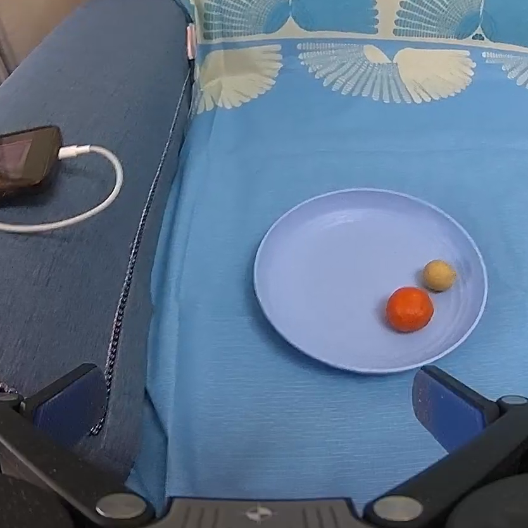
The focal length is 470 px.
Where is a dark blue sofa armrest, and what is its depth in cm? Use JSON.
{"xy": [42, 238], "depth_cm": 29.0}
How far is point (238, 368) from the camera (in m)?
0.359
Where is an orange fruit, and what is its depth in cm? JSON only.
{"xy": [409, 309], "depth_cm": 35.3}
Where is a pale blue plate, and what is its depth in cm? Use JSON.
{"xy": [327, 238], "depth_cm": 43.7}
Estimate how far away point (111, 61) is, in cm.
46.4
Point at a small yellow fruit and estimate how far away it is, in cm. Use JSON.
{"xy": [439, 274], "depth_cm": 38.2}
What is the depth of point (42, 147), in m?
0.309
